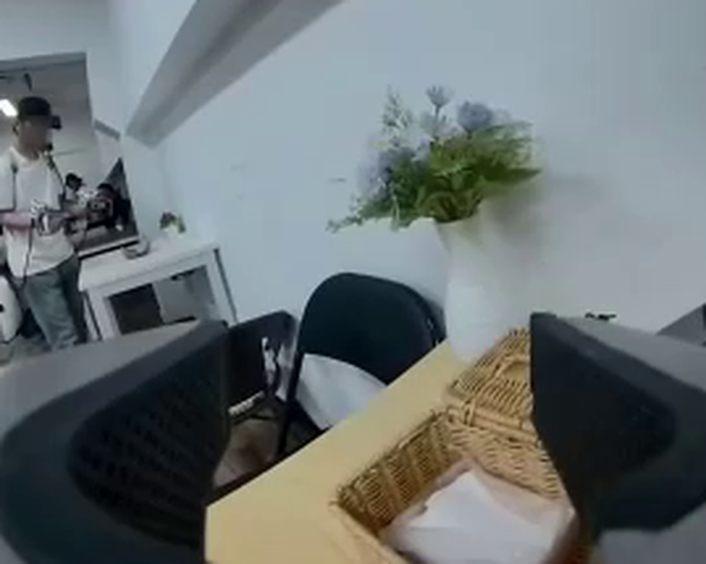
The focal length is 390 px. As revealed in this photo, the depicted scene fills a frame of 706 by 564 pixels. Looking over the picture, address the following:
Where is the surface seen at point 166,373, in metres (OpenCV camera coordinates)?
(-0.034, 0.019, 0.075)

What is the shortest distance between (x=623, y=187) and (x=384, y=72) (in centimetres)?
41.0

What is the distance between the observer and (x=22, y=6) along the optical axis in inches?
68.99

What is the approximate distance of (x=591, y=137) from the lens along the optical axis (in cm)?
38.9

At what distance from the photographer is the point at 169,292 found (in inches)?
108.64

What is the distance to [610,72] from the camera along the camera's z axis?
33.5 cm

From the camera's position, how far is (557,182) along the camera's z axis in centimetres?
45.0

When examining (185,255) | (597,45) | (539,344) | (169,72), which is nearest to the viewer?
(539,344)

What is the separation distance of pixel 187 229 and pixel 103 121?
3.676 ft

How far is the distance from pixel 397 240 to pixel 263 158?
532 mm

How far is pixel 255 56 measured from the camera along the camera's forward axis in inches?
35.37

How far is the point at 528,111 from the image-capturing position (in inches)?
17.05

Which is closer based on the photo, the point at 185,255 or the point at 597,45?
the point at 597,45

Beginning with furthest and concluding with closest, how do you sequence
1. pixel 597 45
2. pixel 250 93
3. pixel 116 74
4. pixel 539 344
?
pixel 116 74, pixel 250 93, pixel 597 45, pixel 539 344

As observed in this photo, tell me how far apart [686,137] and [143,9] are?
5.497 ft

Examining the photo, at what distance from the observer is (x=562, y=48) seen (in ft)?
1.178

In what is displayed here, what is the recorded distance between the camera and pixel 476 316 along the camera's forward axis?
0.481 m

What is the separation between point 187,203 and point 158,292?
46.01 inches

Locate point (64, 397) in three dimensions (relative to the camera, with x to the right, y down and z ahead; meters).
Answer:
(-0.045, 0.021, 0.058)

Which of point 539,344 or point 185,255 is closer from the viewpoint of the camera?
point 539,344

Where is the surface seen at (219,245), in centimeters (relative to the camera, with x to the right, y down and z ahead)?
(-58.1, -13.9, 171.1)

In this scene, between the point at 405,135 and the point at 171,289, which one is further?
the point at 171,289

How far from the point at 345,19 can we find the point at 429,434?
0.651 metres
